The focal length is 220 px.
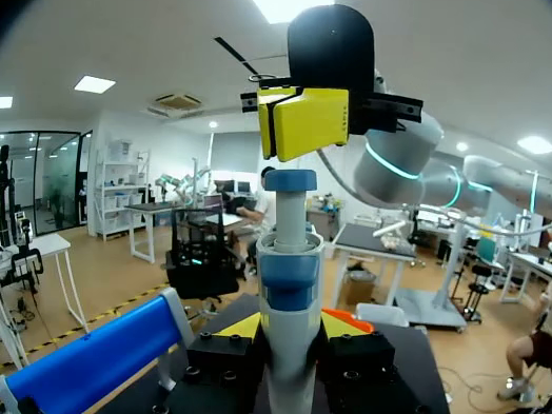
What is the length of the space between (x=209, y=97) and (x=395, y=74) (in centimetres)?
300.7

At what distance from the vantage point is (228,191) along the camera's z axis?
598.4 cm

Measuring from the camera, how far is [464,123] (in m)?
2.489

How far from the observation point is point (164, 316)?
0.242m

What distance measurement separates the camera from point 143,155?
14.433 ft

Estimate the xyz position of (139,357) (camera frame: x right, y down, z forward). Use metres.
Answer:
(-0.166, 0.171, 0.182)

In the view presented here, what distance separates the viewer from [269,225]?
2584 millimetres

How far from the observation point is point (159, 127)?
4.718 metres

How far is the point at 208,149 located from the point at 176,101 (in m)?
2.988

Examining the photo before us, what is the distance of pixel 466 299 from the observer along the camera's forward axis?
2039 millimetres

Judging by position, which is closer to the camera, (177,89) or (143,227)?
(177,89)

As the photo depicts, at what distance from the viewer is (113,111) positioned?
11.320 feet

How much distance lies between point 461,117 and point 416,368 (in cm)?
364.0

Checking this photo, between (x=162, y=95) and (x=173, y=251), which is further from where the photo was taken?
(x=162, y=95)

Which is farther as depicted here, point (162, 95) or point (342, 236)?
point (162, 95)

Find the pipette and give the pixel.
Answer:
(289, 284)

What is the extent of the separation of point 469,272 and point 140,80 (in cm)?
657.6

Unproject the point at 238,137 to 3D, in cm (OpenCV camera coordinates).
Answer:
(-105.1, -195.9, 601.3)
